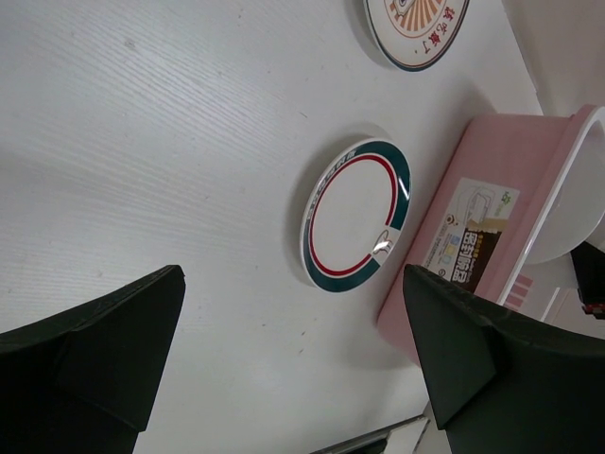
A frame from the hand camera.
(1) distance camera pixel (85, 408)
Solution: 8.5 cm
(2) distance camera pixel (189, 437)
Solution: 37.6 cm
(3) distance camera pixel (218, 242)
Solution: 31.6 cm
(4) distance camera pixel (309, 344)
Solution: 46.0 cm
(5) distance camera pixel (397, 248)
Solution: 51.8 cm
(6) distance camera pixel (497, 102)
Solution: 56.9 cm
